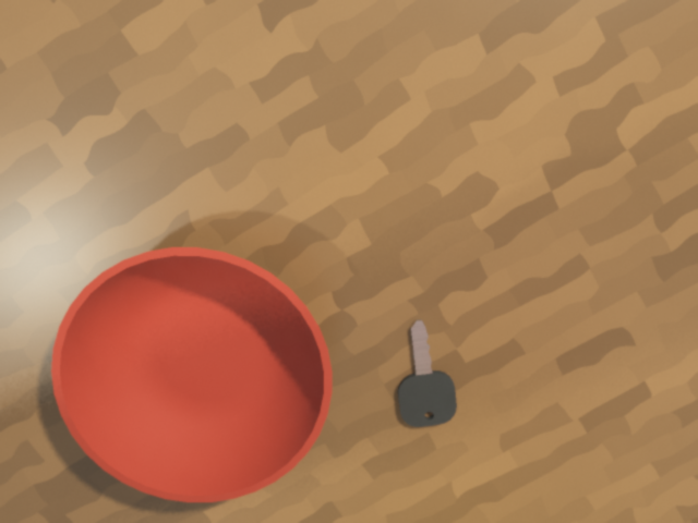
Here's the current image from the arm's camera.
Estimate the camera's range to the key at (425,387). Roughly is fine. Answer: roughly 251 mm
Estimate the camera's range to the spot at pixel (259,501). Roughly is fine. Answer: roughly 267 mm
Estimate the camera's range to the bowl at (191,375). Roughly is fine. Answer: roughly 246 mm
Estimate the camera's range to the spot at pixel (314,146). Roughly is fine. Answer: roughly 228 mm
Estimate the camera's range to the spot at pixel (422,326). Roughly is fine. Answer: roughly 245 mm
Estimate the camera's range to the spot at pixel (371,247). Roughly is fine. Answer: roughly 238 mm
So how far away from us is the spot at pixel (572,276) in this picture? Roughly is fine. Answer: roughly 243 mm
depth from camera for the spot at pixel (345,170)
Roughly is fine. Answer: roughly 230 mm
